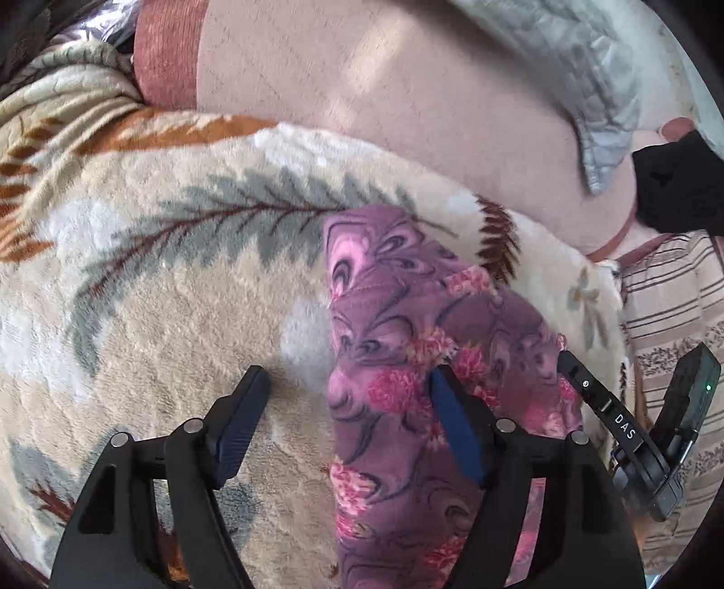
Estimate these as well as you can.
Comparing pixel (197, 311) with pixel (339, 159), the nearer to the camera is pixel (197, 311).
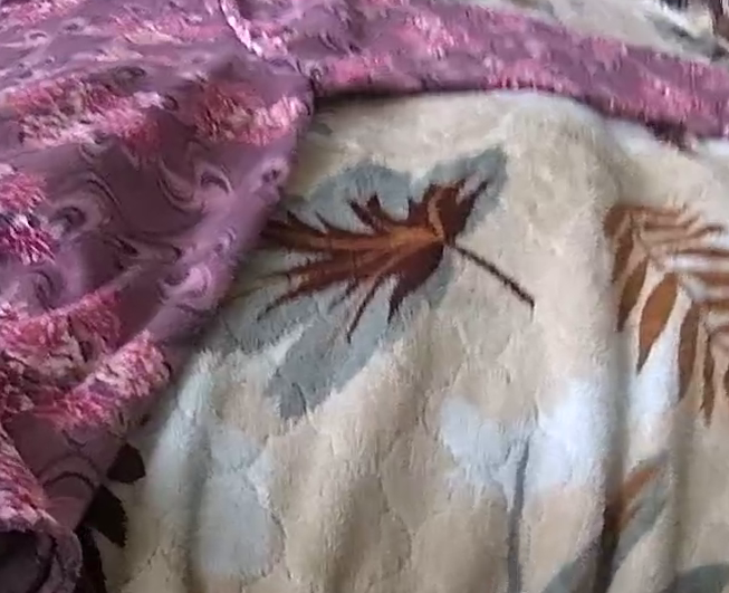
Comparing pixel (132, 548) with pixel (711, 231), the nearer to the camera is pixel (132, 548).
